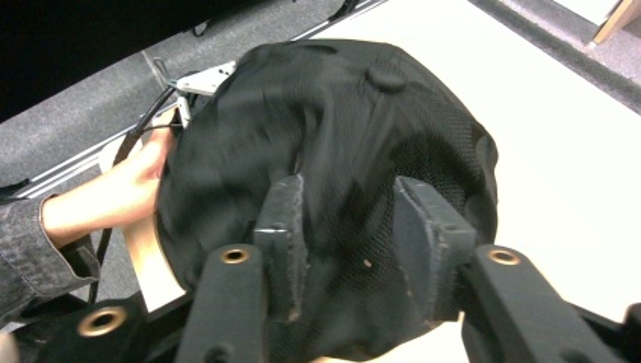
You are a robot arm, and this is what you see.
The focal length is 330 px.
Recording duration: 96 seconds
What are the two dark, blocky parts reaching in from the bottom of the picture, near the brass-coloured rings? They look like the fingers of a gripper.
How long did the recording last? 96 seconds
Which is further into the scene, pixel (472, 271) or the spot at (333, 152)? The spot at (333, 152).
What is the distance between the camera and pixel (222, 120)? 14.5 cm.
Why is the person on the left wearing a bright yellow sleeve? The sleeve isn't yellow; it is a dark grey, denim-like fabric.
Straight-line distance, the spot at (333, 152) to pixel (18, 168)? 153.2 cm.
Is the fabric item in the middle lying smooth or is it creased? It is creased, with loose folds running across it.
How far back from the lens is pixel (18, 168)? 118.5 cm.
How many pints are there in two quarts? There are four pints in two quarts.
